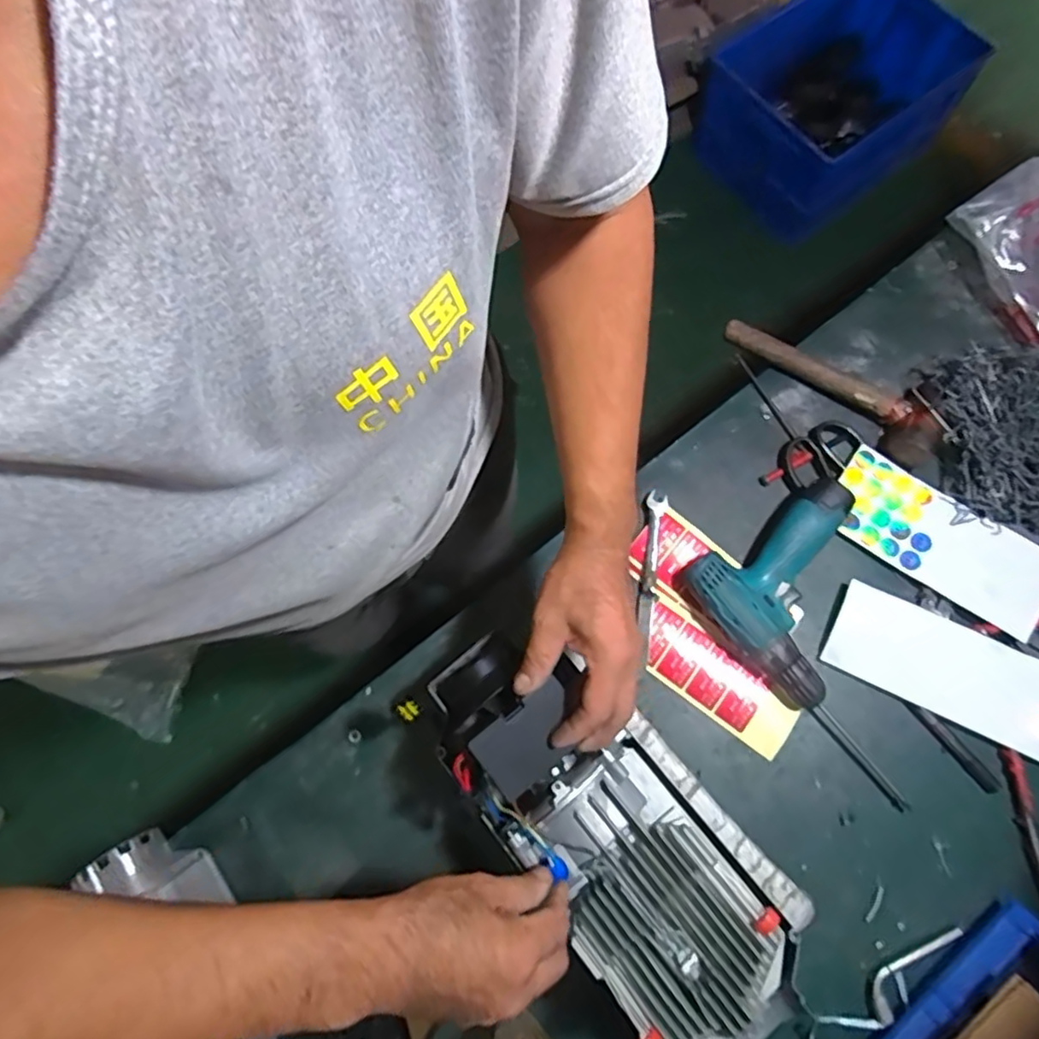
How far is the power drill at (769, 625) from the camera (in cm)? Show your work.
Endpoints: (726, 560), (894, 807)
Actual size ≈ 30.7 cm
Size in the image = sqrt((894 - 726)^2 + (807 - 560)^2) = 299 px
Focal length ≈ 620 px
Depth = focal length * actual size / size in the image = 620 * 30.7 / 299 = 63.7 cm
